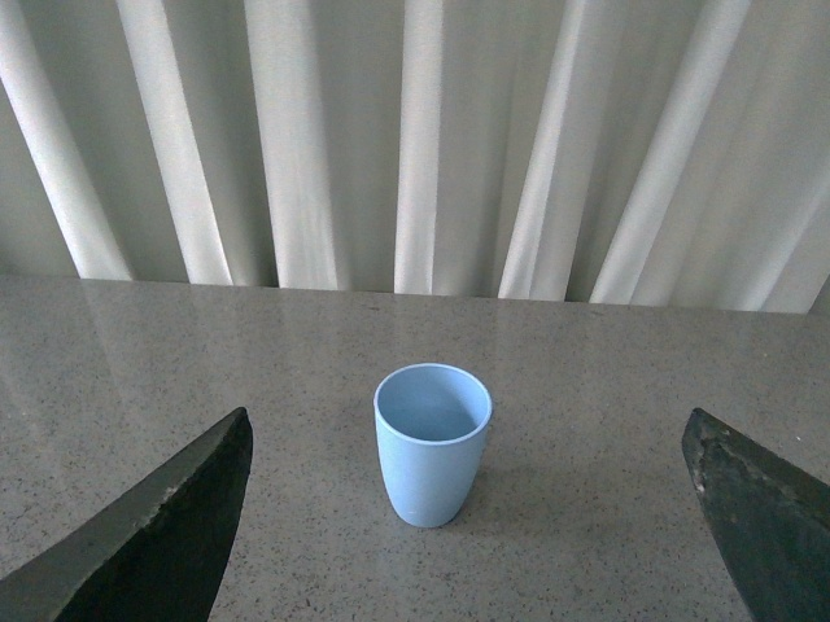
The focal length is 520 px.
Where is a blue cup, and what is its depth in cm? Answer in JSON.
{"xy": [433, 407], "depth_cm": 39.2}
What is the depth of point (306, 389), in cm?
50.7
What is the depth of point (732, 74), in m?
0.507
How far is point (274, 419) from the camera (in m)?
0.471
